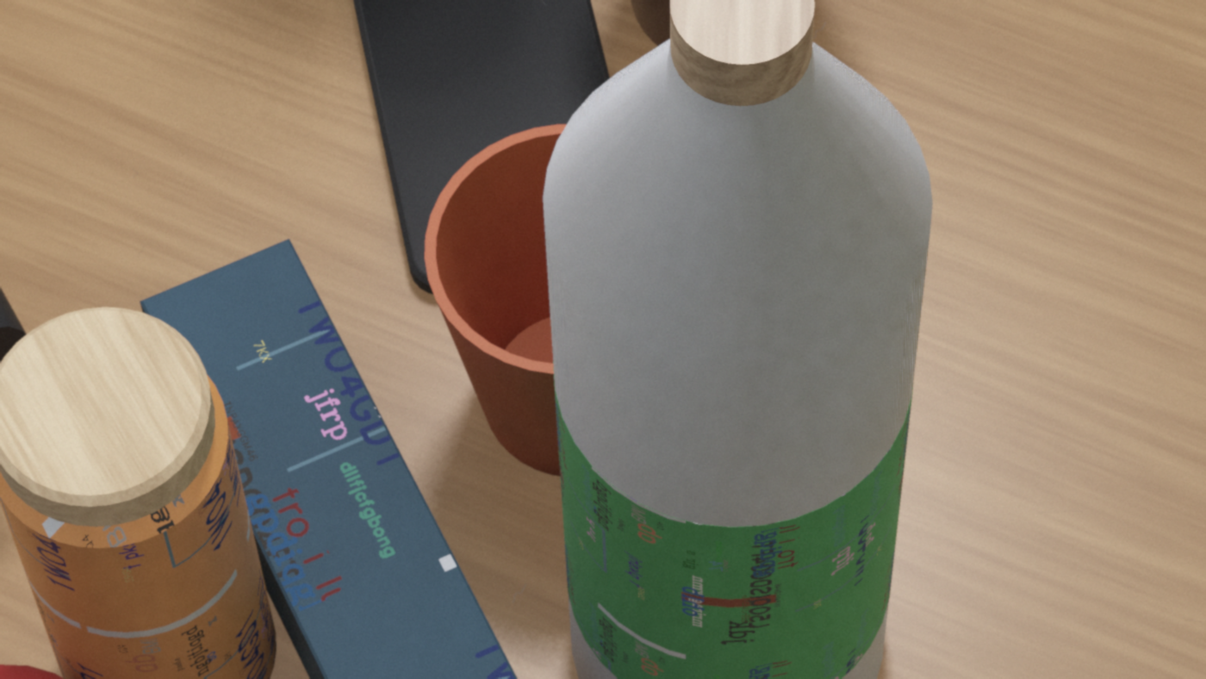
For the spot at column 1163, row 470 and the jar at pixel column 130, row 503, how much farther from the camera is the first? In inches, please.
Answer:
6.5 inches.
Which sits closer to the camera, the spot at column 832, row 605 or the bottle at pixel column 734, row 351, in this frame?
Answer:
The bottle at pixel column 734, row 351.
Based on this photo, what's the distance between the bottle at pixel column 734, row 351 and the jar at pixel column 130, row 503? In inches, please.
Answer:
6.7 inches.
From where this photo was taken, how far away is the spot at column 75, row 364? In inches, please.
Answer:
36.2 inches.
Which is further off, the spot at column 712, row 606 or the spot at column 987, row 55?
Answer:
The spot at column 987, row 55.
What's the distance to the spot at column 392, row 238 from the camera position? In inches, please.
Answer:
43.8 inches.
